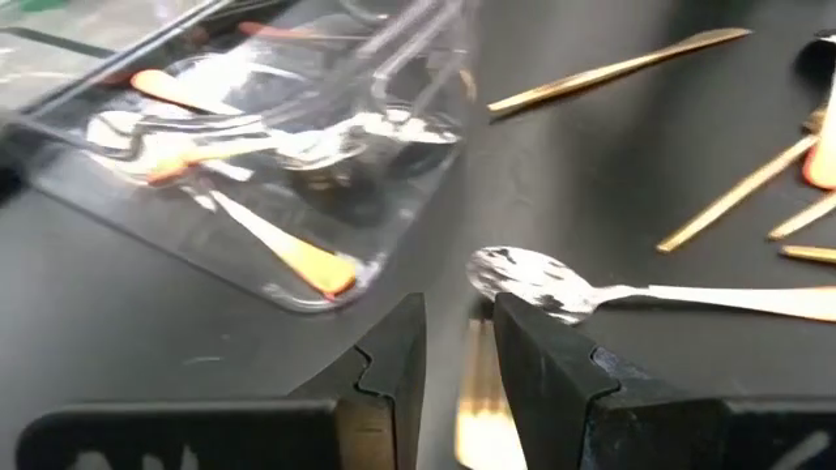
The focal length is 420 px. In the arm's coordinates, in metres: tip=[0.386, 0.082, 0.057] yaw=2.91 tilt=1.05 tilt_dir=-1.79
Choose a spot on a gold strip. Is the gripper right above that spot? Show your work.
Gold strip: at (477, 397)
Where the gripper would land: (455, 392)
Offset right in the image: about 0.008 m
Offset up in the image: about -0.001 m
Image right, in the arm's axes = (cos(yaw), sin(yaw)) = (cos(2.91), sin(2.91)) = (-0.973, 0.230)
Image up, in the arm's axes = (-sin(yaw), cos(yaw)) = (-0.230, -0.973)
Move = offset right * image right + offset up * image up = 0.008 * (-0.973, 0.230) + (-0.001) * (-0.230, -0.973) = (-0.008, 0.003) m
Target = tip + move = (0.386, 0.082) + (-0.008, 0.003) = (0.378, 0.085) m
Length of the move = sqrt((-0.008)^2 + 0.003^2) = 0.009 m
Lined up (within 0.02 m)? 0.009 < 0.02, so yes
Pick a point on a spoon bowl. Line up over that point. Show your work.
Spoon bowl: at (523, 277)
Where the gripper would land: (455, 392)
Offset right in the image: about 0.028 m
Offset up in the image: about 0.039 m
Image right, in the arm's axes = (cos(yaw), sin(yaw)) = (cos(2.91), sin(2.91)) = (-0.973, 0.230)
Image up, in the arm's axes = (-sin(yaw), cos(yaw)) = (-0.230, -0.973)
Move = offset right * image right + offset up * image up = 0.028 * (-0.973, 0.230) + 0.039 * (-0.230, -0.973) = (-0.036, -0.032) m
Target = tip + move = (0.386, 0.082) + (-0.036, -0.032) = (0.350, 0.050) m
Length of the move = sqrt((-0.036)^2 + (-0.032)^2) = 0.048 m
Lined up before the move (within 0.02 m)? 0.048 >= 0.02, so no
